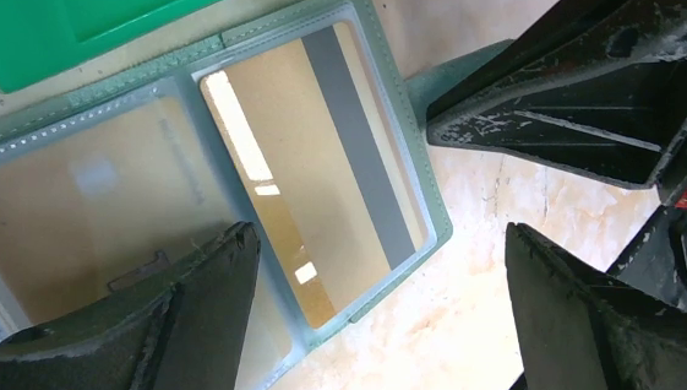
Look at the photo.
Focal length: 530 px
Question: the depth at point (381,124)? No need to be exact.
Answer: 19 centimeters.

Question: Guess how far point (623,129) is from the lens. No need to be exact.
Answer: 16 centimeters.

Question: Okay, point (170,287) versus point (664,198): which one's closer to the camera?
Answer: Point (170,287).

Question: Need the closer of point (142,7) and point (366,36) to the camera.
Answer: Point (142,7).

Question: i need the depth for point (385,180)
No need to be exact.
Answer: 19 centimeters.

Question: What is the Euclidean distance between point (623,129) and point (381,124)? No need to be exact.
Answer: 8 centimeters.

